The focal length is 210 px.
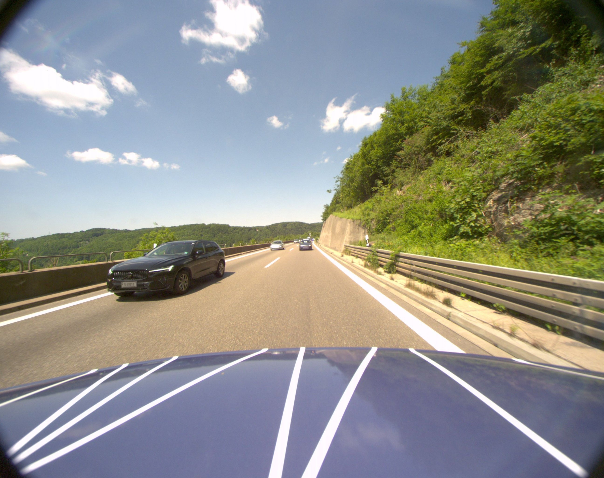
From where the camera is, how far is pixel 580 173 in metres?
5.24

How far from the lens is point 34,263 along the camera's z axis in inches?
242

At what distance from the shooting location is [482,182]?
778 cm

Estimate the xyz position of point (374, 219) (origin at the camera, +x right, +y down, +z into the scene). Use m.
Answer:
(6.19, -1.84, 18.40)

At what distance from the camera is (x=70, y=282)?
22.7 feet

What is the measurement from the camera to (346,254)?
17.0 m

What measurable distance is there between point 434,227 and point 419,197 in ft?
15.6

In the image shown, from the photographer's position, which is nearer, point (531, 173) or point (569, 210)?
point (569, 210)

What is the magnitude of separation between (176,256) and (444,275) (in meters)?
8.61

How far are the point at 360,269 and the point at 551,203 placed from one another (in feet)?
21.0

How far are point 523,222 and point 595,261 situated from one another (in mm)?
3079

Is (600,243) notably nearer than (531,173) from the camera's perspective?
Yes

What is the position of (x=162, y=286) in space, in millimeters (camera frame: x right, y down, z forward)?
(-3753, 1201, 5658)

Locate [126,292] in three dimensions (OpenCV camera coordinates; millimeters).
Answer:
(-4619, 1321, 5547)

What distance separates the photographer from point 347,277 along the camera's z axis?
8809 mm

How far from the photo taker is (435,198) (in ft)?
39.2

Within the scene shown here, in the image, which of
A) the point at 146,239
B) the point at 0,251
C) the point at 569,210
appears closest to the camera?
the point at 569,210

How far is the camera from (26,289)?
5798 mm

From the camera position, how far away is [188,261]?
6773mm

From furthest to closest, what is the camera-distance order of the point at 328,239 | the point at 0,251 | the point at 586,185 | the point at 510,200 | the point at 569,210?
the point at 328,239, the point at 0,251, the point at 510,200, the point at 586,185, the point at 569,210

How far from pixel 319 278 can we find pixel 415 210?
8.34 meters

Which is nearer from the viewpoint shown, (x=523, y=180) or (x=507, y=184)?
(x=523, y=180)

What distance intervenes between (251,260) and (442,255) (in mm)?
13802
